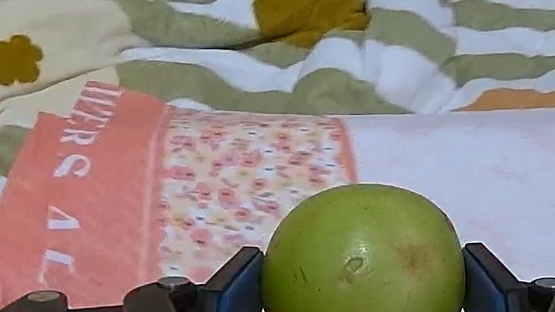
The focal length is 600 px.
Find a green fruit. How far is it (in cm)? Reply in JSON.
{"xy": [362, 271], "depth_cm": 12.4}
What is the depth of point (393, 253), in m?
0.126
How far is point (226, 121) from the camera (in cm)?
35.2
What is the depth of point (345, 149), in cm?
34.9
